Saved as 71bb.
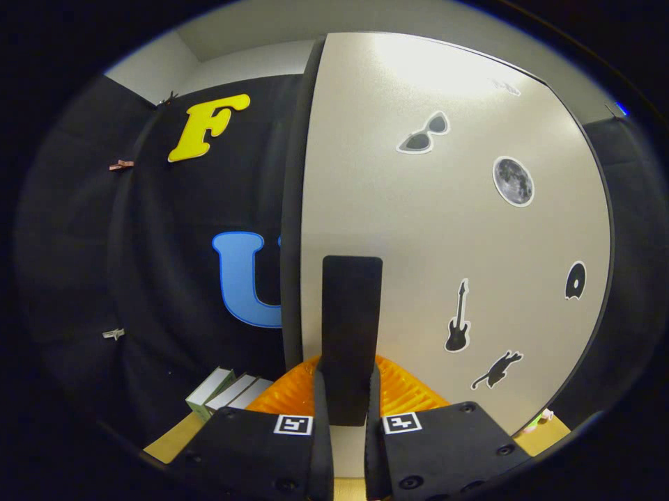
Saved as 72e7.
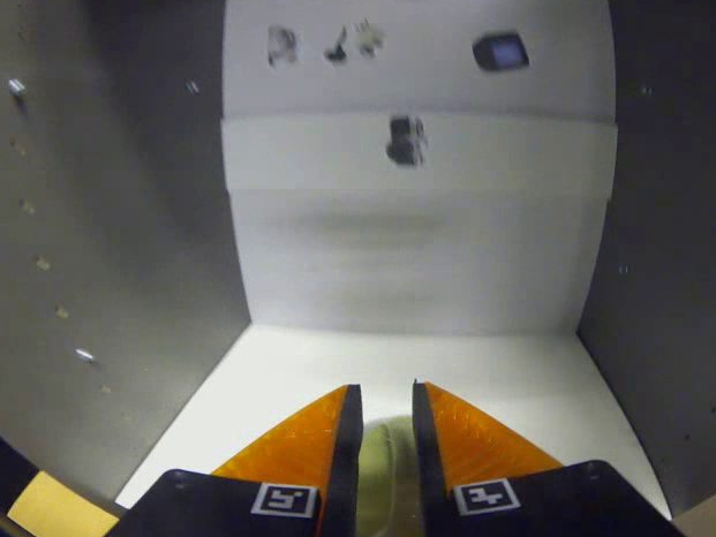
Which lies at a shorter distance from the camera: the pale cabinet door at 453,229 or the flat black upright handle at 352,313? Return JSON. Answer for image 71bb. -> {"estimate": "flat black upright handle"}
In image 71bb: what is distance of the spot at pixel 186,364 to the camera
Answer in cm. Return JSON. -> {"estimate_cm": 52.2}
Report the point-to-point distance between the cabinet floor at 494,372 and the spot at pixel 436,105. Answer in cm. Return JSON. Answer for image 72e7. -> {"estimate_cm": 26.3}
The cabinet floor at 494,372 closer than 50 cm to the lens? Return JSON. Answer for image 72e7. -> {"estimate": true}
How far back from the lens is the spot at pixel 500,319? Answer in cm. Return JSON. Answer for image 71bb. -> {"estimate_cm": 13.1}
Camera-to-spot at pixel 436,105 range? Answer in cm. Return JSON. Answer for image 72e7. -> {"estimate_cm": 26.9}
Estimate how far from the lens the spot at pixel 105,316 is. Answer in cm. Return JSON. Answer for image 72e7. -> {"estimate_cm": 19.2}
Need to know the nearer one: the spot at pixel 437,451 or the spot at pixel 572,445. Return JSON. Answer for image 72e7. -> {"estimate": "spot at pixel 437,451"}
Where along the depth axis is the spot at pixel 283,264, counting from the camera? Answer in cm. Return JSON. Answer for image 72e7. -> {"estimate_cm": 35.0}
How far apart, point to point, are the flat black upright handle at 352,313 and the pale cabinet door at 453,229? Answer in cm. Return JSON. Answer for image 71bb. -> {"estimate_cm": 8.9}
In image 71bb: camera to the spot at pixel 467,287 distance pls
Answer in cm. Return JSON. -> {"estimate_cm": 13.3}
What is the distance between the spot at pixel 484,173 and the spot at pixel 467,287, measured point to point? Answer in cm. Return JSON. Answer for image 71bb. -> {"estimate_cm": 9.6}
